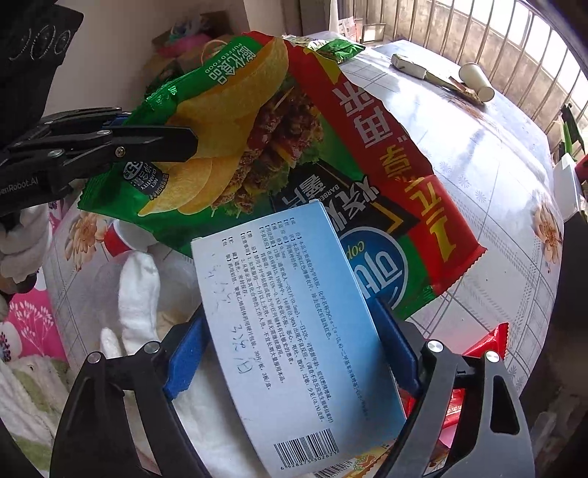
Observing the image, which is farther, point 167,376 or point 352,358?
point 352,358

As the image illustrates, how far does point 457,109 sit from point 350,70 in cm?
18.3

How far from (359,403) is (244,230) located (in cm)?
9.8

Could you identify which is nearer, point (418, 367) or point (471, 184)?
point (418, 367)

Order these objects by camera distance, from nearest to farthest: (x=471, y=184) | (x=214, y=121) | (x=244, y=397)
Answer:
(x=244, y=397)
(x=214, y=121)
(x=471, y=184)

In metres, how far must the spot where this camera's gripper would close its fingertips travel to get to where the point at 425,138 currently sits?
0.23

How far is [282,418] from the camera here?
76 millimetres

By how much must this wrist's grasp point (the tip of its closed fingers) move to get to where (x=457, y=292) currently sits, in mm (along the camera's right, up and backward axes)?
(135, -4, -18)

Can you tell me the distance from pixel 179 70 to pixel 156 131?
3.790 feet

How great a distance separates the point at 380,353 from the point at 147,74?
58.42 inches

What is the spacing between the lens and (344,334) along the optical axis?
0.09 meters

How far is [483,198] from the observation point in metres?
0.17

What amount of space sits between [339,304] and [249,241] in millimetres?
50

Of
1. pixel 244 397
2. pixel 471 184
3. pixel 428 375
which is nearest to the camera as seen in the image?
pixel 428 375

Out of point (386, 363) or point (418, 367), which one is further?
point (386, 363)

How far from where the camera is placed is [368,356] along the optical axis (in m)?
0.09

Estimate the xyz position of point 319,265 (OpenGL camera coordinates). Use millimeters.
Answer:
(12, -10, -101)

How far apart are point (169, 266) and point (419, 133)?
29.8 centimetres

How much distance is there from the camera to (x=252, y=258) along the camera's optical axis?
10.2 cm

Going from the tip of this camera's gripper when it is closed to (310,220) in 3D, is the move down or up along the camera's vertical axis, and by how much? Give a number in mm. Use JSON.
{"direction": "up", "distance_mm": 47}

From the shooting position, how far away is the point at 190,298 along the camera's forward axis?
169mm

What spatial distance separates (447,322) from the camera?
0.459 feet

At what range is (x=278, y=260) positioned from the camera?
0.10 metres

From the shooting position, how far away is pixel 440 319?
0.466ft

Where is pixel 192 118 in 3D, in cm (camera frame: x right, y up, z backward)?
(-5.1, 6.3, -9.4)

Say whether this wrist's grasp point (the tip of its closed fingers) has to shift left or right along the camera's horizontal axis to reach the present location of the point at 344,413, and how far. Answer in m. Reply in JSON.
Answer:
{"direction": "right", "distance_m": 0.022}

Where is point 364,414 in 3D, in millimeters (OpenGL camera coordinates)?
(32, -77, -76)
